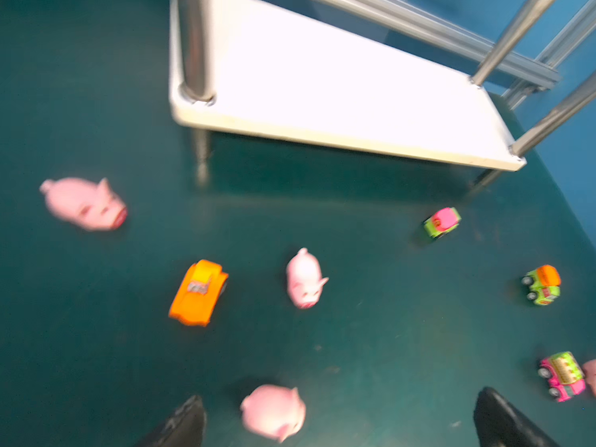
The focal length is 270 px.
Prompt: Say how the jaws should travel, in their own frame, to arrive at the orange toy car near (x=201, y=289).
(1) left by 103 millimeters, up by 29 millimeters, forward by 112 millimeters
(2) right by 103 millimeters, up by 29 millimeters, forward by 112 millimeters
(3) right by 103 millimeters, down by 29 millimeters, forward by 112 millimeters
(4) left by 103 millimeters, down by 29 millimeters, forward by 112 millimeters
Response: 4

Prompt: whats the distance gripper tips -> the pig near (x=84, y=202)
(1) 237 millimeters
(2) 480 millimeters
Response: 1

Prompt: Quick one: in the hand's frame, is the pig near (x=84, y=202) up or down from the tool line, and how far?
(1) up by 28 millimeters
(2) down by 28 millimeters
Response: 1

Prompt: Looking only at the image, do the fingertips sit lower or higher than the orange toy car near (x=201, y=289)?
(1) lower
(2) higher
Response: 1

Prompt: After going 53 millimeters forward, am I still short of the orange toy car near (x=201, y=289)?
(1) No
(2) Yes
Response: 2

